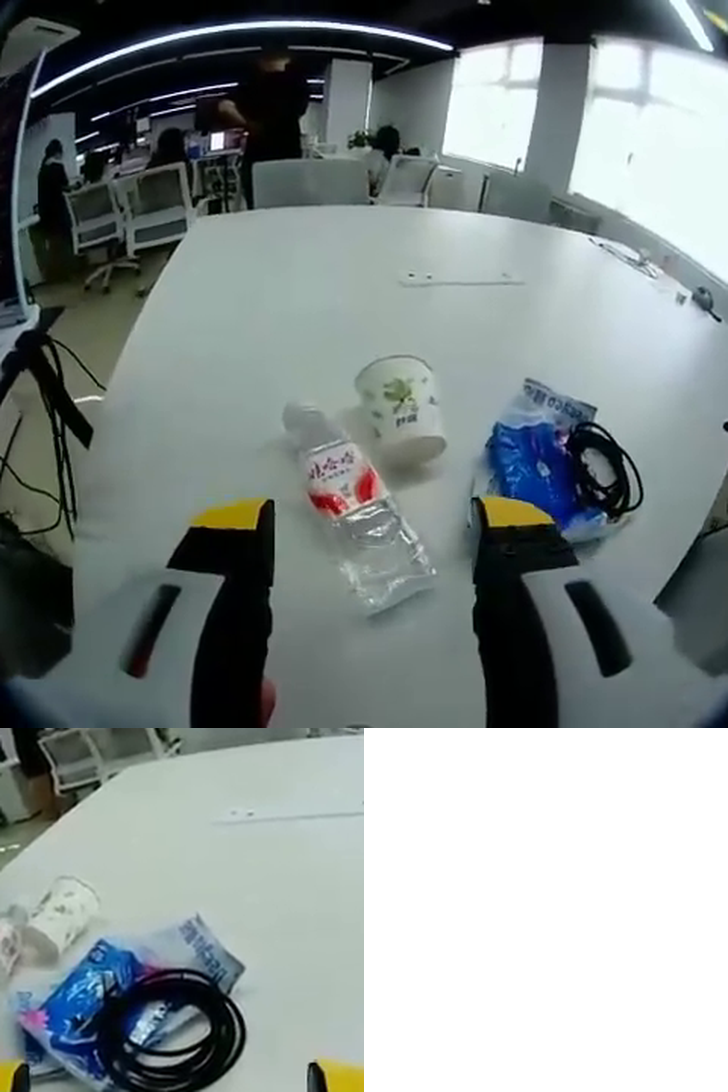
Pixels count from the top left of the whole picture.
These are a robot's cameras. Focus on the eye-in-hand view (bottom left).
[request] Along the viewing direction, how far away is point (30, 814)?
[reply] 398.2cm or so.
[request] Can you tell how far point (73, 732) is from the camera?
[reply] Looks like 261.0cm.
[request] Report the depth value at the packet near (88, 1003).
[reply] It's roughly 30.9cm from the lens.
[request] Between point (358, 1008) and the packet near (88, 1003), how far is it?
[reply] Estimated: 22.8cm.
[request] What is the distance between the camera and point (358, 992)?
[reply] Its depth is about 26.8cm.
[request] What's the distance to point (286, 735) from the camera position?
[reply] 110.9cm from the camera.
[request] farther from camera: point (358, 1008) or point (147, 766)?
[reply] Point (147, 766) sits farther back.
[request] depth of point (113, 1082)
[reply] It's roughly 24.7cm from the lens.
